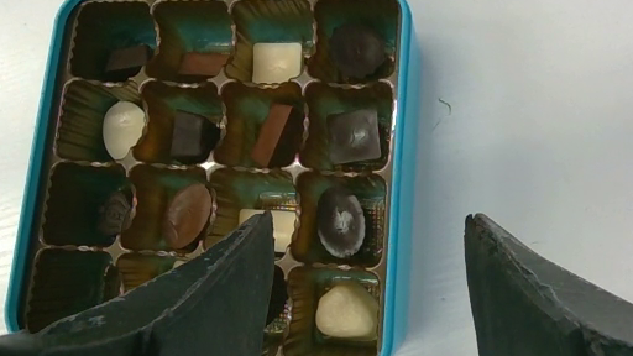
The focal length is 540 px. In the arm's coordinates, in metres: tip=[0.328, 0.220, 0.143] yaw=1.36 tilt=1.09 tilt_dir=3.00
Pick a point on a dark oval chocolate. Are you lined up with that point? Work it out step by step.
Dark oval chocolate: pixel (341, 216)
Where the gripper would land if lowered vertically: (395, 239)
Error right in the image ≈ -0.028 m
Error up in the image ≈ 0.012 m
Image right, in the arm's axes = (cos(yaw), sin(yaw)) = (cos(1.36), sin(1.36)) = (0.209, 0.978)
Image up, in the arm's axes = (-sin(yaw), cos(yaw)) = (-0.978, 0.209)
Move = error right × image right + error up × image up = -0.028 × (0.209, 0.978) + 0.012 × (-0.978, 0.209) = (-0.018, -0.025) m
Target = tip + move = (0.328, 0.220) + (-0.018, -0.025) = (0.310, 0.195) m
Distance to move = √((-0.018)² + (-0.025)²) = 0.031 m
Lined up (within 0.02 m)? 0.031 ≥ 0.02, so no
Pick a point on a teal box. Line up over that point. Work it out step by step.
Teal box: pixel (82, 261)
Where the gripper would land if lowered vertically: (395, 239)
Error right in the image ≈ -0.163 m
Error up in the image ≈ -0.008 m
Image right, in the arm's axes = (cos(yaw), sin(yaw)) = (cos(1.36), sin(1.36)) = (0.209, 0.978)
Image up, in the arm's axes = (-sin(yaw), cos(yaw)) = (-0.978, 0.209)
Move = error right × image right + error up × image up = -0.163 × (0.209, 0.978) + (-0.008) × (-0.978, 0.209) = (-0.026, -0.161) m
Target = tip + move = (0.328, 0.220) + (-0.026, -0.161) = (0.302, 0.059) m
Distance to move = √((-0.026)² + (-0.161)²) = 0.163 m
Lined up before the move (within 0.02 m)? 0.163 ≥ 0.02, so no
